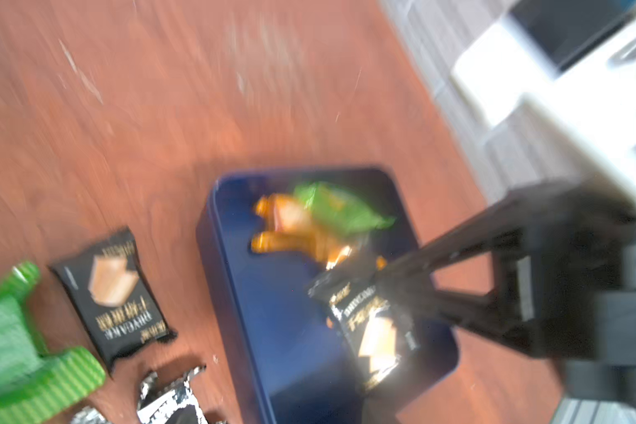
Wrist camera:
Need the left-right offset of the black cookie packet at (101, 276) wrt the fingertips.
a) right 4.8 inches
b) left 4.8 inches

b

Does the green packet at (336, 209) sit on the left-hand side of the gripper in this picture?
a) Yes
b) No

b

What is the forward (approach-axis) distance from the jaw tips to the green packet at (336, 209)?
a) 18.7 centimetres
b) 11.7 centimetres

a

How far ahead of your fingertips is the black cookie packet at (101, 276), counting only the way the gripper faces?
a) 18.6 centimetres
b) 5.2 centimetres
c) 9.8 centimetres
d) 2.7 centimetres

c

